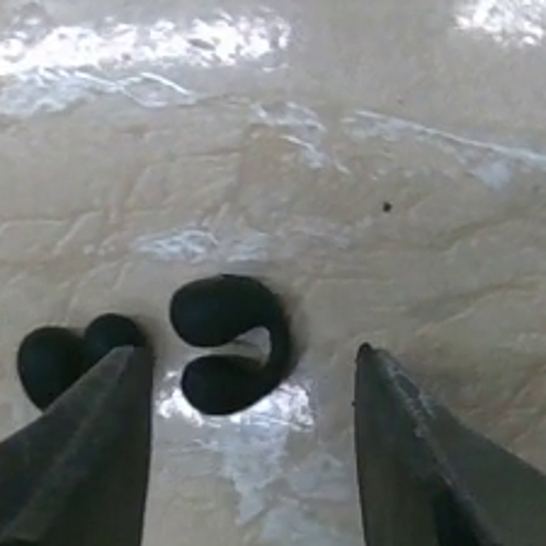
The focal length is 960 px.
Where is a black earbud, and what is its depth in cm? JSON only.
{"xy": [217, 311], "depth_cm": 18.4}
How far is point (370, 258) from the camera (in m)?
0.18
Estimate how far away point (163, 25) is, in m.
0.19
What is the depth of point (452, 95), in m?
0.17
